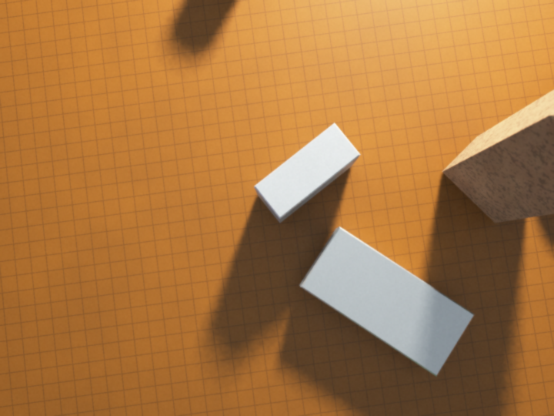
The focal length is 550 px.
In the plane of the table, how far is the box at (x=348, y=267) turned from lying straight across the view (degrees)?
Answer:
33 deg
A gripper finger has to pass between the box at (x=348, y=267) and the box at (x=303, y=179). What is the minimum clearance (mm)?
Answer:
27 mm
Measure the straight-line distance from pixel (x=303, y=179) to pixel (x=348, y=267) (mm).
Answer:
65 mm
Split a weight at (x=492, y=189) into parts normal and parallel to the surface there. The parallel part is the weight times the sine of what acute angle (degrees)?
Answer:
90 deg
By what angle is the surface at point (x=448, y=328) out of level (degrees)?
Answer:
0 deg
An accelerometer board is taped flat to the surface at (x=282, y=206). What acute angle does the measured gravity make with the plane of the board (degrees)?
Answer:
90 deg
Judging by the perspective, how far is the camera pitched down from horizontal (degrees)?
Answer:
85 deg
